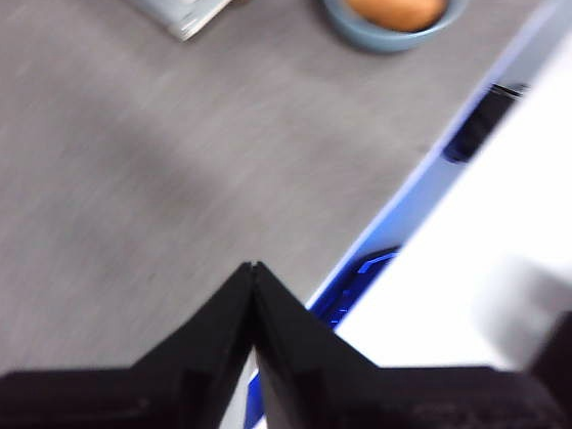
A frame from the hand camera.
how far do I still have to push forward to be even with the blue bowl at pixel (384, 40)
[cm] 33.3 cm
Is the blue bowl at pixel (384, 40) leftward or rightward of the gripper? right
Is the blue bowl at pixel (384, 40) higher or lower than the gripper's aim point in the wrist camera, and by what distance (cm)? up 4.5 cm
